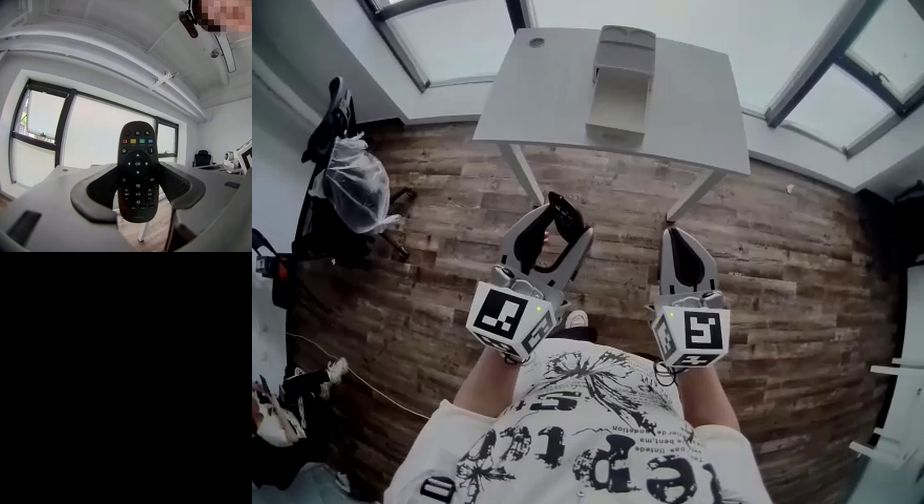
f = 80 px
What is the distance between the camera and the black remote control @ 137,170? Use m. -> approx. 0.10m
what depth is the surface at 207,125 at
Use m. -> approx. 1.90m
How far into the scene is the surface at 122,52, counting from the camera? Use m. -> approx. 0.65m
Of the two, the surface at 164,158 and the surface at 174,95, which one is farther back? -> the surface at 164,158
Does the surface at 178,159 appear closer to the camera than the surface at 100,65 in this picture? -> no
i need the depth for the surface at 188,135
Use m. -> approx. 1.81m
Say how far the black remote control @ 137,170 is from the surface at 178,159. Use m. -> approx. 2.35m
